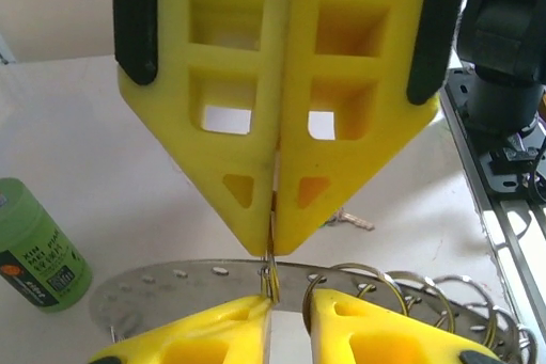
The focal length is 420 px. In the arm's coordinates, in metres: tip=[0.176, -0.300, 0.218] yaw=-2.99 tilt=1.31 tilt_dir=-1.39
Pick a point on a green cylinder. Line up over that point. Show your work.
Green cylinder: at (0, 220)
Where the gripper would land: (289, 311)
Gap right in the image ≈ -0.203 m
Gap up in the image ≈ 0.129 m
Image right, in the arm's axes = (cos(yaw), sin(yaw)) = (cos(-2.99), sin(-2.99)) = (-0.989, -0.151)
Image up, in the arm's axes = (-sin(yaw), cos(yaw)) = (0.151, -0.989)
Move = gap right · image right + gap up · image up = -0.203 · (-0.989, -0.151) + 0.129 · (0.151, -0.989) = (0.220, -0.097) m
Target = tip + move = (0.176, -0.300) + (0.220, -0.097) = (0.396, -0.397) m
Length of the move = √(0.220² + (-0.097)²) = 0.240 m
Lined up before moving (within 0.02 m)? 0.240 ≥ 0.02, so no
